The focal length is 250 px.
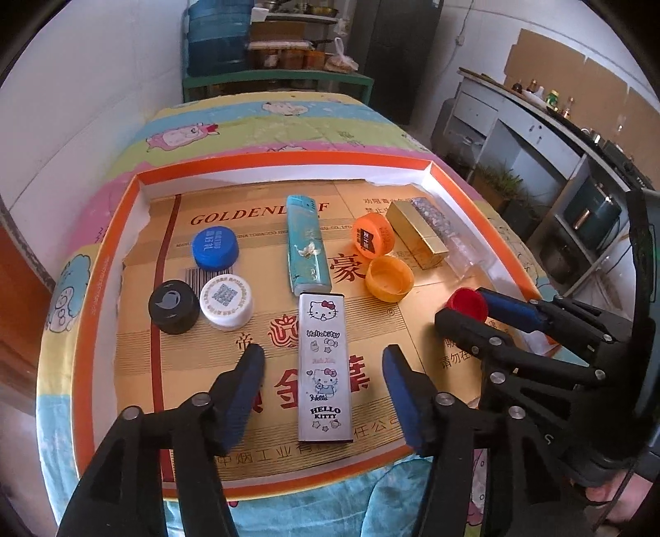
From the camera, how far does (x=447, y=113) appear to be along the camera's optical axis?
4.143 feet

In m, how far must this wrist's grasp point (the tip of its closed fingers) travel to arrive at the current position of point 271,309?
0.037

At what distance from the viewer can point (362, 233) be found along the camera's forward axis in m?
0.164

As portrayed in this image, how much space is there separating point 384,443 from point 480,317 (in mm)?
105

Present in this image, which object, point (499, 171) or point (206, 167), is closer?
point (206, 167)

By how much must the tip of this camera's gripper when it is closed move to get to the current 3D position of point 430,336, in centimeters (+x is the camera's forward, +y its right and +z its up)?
(1.8, 6.7, 0.1)

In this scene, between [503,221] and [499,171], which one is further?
[499,171]

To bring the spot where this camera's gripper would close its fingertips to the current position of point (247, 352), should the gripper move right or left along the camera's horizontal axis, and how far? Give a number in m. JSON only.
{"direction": "left", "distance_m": 0.034}

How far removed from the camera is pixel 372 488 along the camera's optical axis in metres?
0.094

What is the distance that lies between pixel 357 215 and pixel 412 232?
4.9 centimetres

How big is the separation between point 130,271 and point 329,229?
0.151 m

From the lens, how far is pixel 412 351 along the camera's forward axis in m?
0.141

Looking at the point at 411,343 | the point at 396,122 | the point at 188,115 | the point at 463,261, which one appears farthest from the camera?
the point at 396,122

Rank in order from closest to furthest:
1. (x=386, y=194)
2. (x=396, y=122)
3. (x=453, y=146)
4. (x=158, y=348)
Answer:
(x=158, y=348) < (x=386, y=194) < (x=453, y=146) < (x=396, y=122)

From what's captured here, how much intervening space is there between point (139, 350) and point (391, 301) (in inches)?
6.04

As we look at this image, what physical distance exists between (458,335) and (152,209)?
25.5cm

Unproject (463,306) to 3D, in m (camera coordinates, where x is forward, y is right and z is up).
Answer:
(0.155, 0.095, -0.017)

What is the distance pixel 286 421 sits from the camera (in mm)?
109

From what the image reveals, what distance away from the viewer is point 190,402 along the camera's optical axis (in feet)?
0.228

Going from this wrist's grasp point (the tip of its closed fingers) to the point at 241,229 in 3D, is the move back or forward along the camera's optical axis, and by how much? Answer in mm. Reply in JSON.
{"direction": "forward", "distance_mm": 46}

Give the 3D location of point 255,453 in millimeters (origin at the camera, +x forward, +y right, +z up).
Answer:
(97, -33, -81)

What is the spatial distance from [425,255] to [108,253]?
222 mm

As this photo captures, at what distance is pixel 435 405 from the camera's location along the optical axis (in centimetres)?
7.1

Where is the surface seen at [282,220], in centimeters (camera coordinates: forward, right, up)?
(18.7, -3.2, 4.6)

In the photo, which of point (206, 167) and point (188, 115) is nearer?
point (206, 167)

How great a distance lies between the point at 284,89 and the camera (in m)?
1.378

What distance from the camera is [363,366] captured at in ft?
0.432
